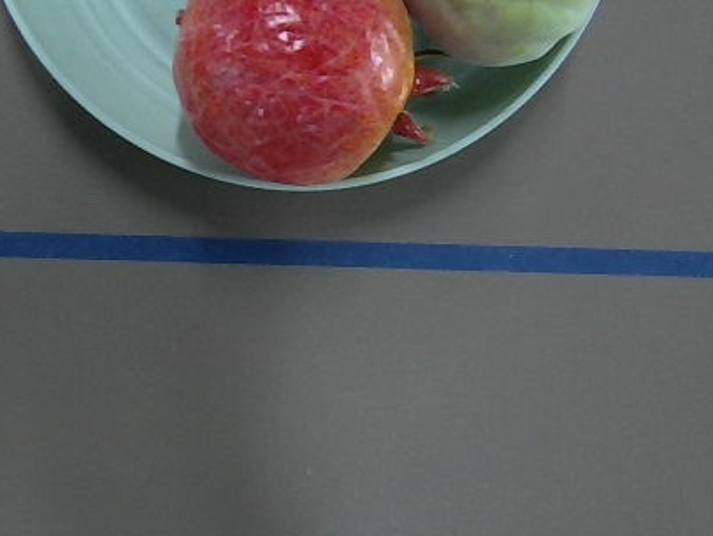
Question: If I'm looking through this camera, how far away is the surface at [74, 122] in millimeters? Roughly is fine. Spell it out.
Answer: Three hundred four millimetres.

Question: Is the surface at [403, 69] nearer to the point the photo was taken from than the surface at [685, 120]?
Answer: Yes.

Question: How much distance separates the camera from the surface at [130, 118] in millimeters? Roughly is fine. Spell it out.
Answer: Two hundred eighty-two millimetres.

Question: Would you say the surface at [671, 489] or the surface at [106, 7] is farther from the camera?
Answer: The surface at [671, 489].

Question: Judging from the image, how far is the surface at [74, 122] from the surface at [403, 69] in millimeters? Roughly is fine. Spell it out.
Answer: One hundred thirty-six millimetres.

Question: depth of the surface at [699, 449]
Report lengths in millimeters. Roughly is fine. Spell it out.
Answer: Three hundred thirty-five millimetres.

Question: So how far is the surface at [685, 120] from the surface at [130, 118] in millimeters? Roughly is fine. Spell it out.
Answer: Two hundred thirteen millimetres.

